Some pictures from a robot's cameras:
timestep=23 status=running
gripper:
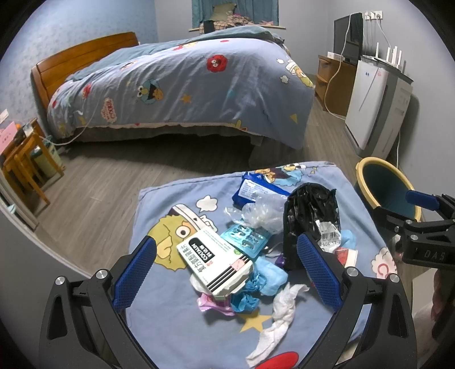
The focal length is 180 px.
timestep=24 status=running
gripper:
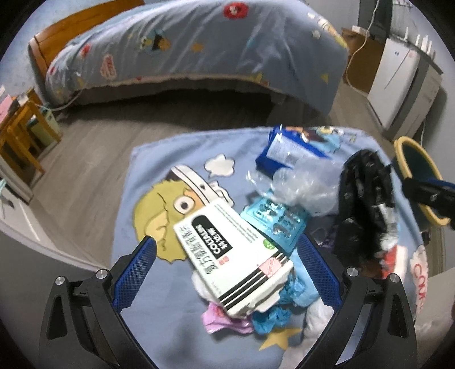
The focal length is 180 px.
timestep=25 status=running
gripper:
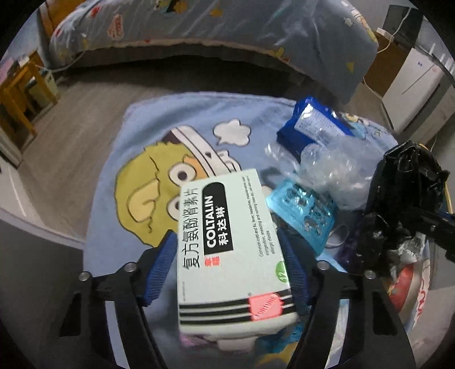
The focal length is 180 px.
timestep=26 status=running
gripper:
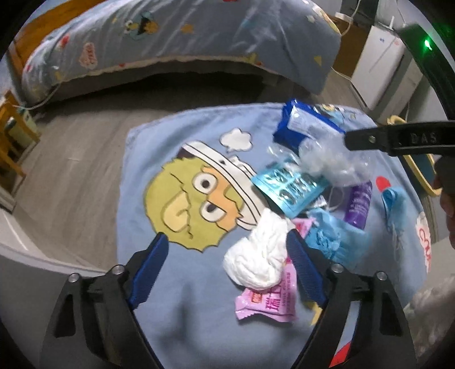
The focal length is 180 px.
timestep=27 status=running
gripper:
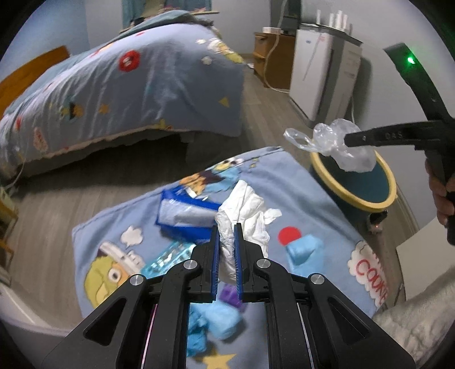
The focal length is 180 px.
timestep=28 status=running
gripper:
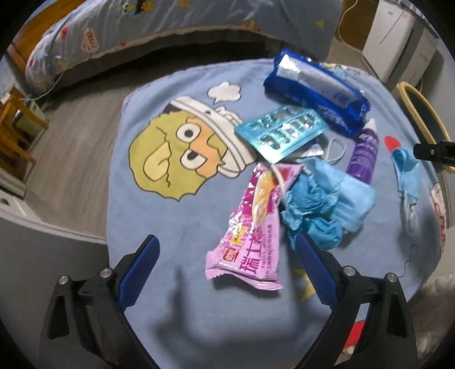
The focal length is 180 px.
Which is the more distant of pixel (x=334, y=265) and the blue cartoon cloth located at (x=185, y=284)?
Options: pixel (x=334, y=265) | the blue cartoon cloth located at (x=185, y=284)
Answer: the blue cartoon cloth located at (x=185, y=284)
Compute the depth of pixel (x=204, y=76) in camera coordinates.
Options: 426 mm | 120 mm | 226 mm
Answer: 226 mm
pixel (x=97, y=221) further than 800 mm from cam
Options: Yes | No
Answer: No
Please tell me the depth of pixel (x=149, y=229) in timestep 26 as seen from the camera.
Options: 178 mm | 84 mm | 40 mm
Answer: 178 mm
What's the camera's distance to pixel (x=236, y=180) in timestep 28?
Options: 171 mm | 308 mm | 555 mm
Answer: 171 mm
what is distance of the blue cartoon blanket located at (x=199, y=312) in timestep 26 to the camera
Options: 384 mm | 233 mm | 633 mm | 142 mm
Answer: 142 mm
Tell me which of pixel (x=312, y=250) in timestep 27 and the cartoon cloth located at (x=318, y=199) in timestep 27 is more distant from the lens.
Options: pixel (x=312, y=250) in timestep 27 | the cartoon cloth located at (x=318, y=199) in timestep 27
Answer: the cartoon cloth located at (x=318, y=199) in timestep 27
